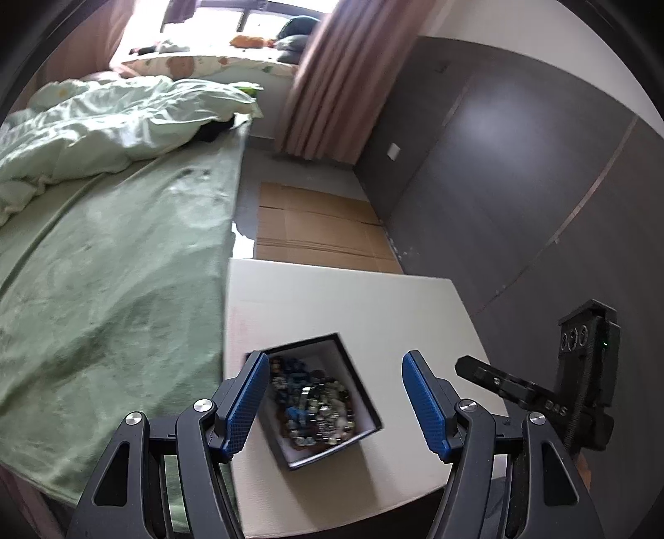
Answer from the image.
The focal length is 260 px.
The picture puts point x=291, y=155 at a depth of 1.61 meters.
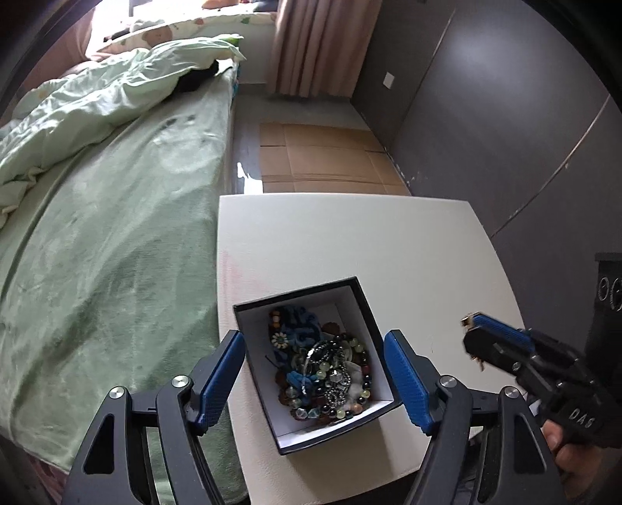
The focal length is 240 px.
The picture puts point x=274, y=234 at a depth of 0.27 meters.
